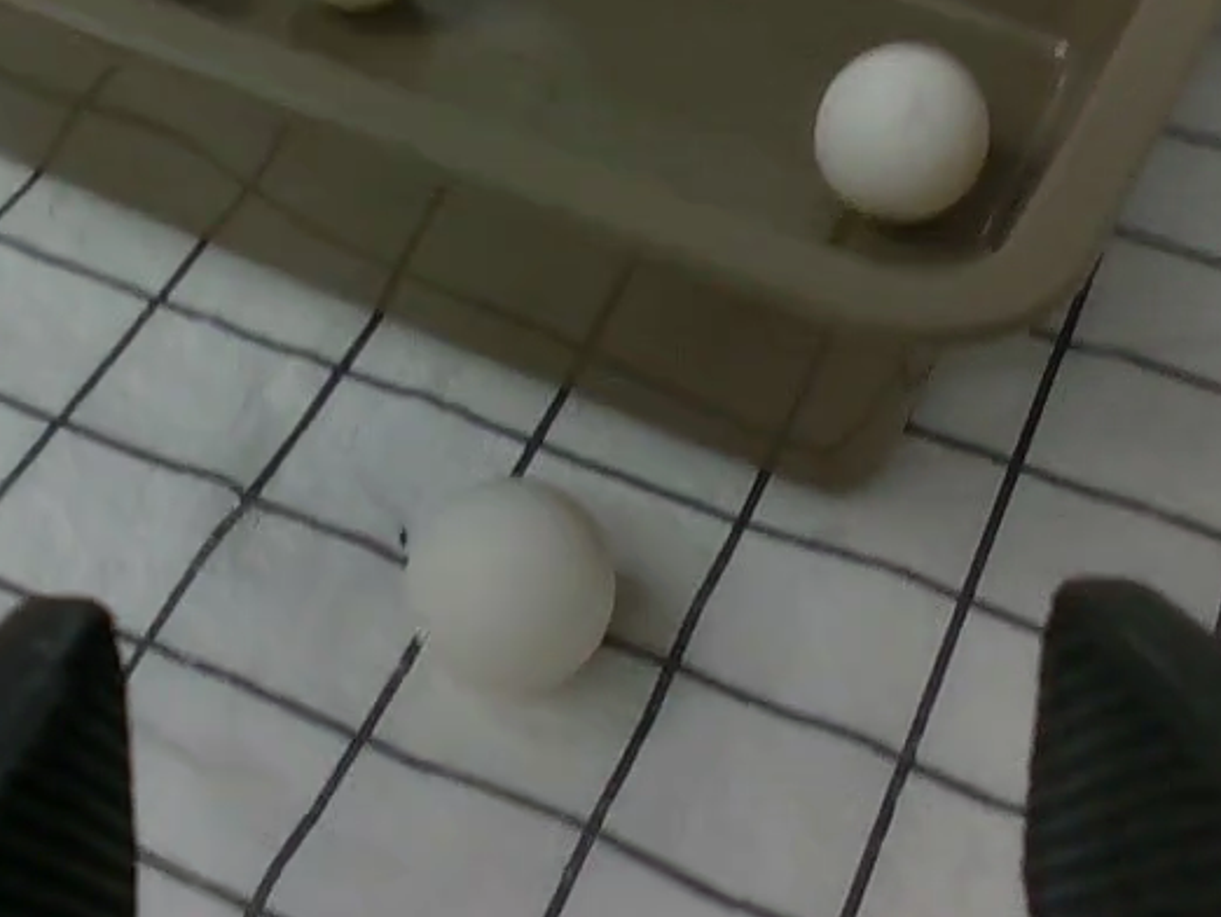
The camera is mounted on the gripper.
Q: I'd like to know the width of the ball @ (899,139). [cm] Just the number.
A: 4.0
